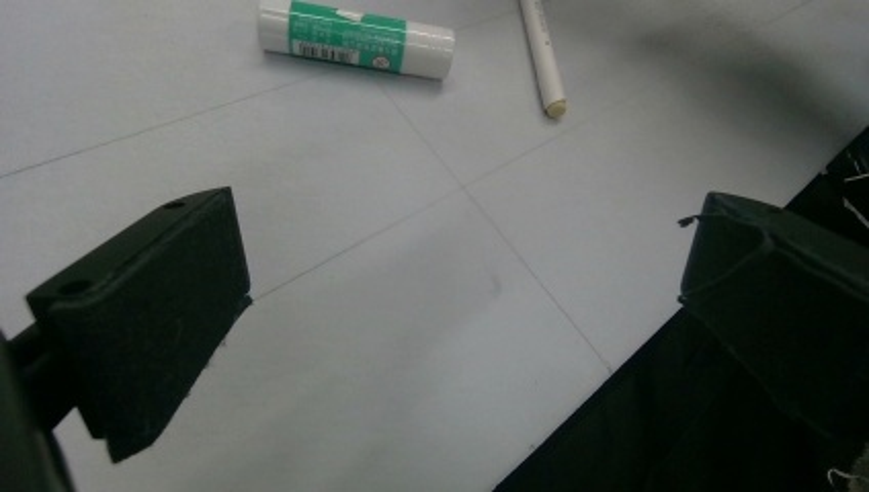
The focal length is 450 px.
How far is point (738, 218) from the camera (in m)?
0.07
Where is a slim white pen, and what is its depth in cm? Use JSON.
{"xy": [550, 87], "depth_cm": 25.0}
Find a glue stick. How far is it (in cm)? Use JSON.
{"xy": [314, 31], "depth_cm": 21.2}
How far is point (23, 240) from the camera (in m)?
0.16
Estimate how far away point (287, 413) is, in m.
0.15
